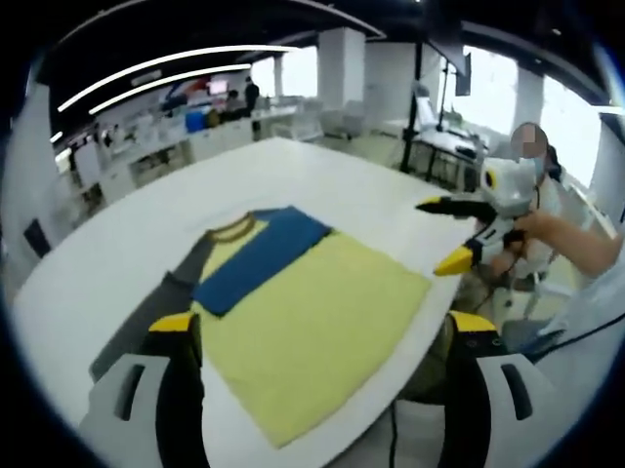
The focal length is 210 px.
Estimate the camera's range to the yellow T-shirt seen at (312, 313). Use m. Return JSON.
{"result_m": 0.31}
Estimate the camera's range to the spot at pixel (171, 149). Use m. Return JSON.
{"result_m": 3.34}
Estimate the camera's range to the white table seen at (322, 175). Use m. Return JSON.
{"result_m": 0.72}
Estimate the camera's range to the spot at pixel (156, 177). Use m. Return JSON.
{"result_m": 2.80}
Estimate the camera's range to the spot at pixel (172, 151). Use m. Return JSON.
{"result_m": 3.38}
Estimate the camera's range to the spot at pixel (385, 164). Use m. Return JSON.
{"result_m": 3.07}
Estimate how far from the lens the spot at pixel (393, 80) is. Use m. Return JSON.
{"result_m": 3.71}
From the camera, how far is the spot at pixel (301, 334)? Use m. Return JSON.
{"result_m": 0.28}
